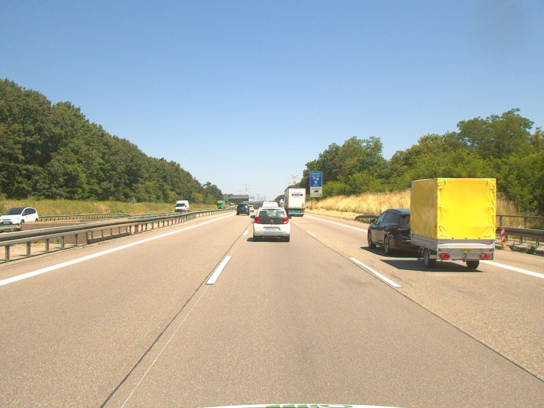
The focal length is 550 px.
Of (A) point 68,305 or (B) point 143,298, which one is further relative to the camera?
(B) point 143,298

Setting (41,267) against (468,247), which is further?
(41,267)

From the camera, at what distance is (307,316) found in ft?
25.4

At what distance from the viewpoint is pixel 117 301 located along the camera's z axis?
8727 millimetres

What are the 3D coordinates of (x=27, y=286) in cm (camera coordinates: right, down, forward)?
(-457, 147, 1036)

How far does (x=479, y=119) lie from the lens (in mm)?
64937

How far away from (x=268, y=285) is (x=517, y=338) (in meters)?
5.22

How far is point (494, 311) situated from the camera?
8356 mm

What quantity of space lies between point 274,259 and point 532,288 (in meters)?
7.12

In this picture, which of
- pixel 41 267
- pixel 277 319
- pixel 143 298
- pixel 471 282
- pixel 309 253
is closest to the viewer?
pixel 277 319

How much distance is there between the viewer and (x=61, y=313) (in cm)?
775

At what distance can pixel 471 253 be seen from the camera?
1243 centimetres

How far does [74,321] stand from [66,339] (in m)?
0.96

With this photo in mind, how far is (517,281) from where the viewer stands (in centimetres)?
1177

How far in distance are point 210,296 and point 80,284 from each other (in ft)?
9.45

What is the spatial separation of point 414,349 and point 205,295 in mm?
4319

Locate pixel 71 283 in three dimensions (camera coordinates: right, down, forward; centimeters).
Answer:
(-390, 147, 1076)

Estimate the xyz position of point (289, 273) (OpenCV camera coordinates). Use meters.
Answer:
(0.39, 1.52, 12.52)

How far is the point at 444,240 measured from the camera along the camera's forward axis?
13.1 meters

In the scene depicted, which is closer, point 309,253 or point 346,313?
point 346,313

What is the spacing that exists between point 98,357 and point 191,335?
1.27 metres

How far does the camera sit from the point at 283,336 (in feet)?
21.3

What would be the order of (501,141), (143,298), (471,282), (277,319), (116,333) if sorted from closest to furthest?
(116,333) < (277,319) < (143,298) < (471,282) < (501,141)
